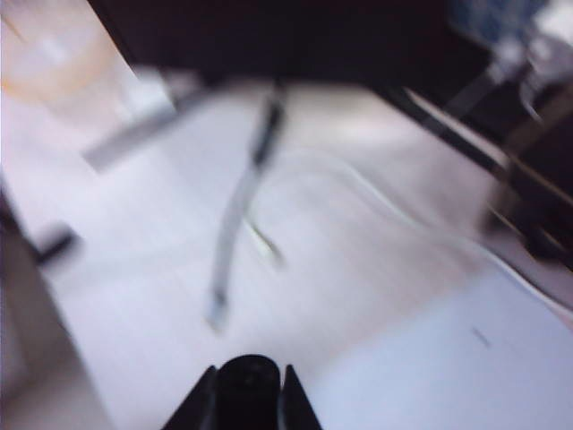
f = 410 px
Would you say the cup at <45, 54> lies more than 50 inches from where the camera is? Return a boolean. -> False
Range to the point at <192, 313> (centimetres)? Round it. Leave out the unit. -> 39
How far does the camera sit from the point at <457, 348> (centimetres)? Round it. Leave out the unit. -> 33
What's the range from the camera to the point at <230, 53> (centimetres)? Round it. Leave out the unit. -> 44
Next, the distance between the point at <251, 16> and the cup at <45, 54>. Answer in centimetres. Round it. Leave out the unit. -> 34
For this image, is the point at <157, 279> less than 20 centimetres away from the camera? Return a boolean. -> False
